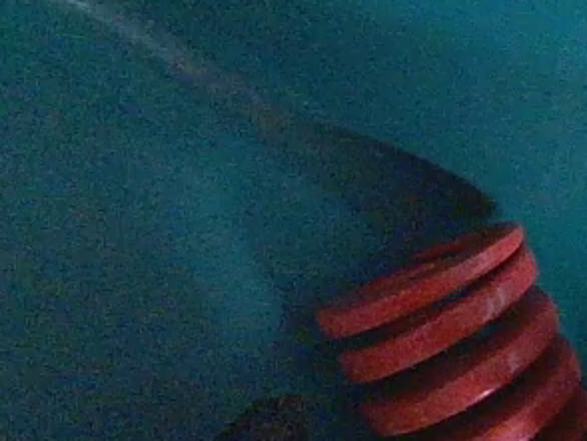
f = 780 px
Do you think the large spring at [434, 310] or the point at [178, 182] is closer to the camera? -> The large spring at [434, 310] sits closer.
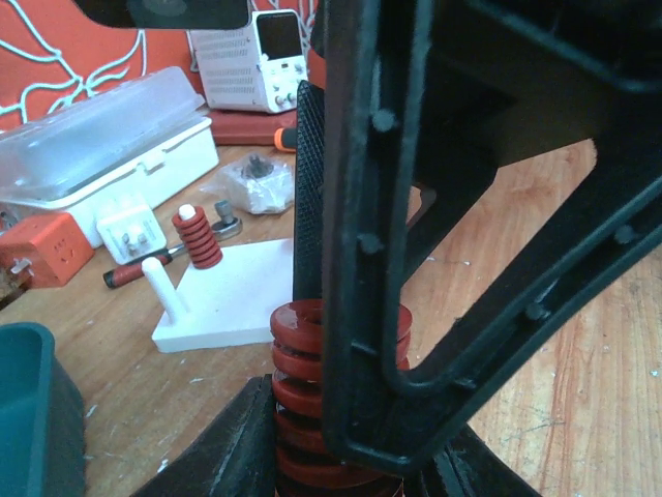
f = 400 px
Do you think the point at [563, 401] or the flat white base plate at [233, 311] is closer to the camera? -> The point at [563, 401] sits closer.
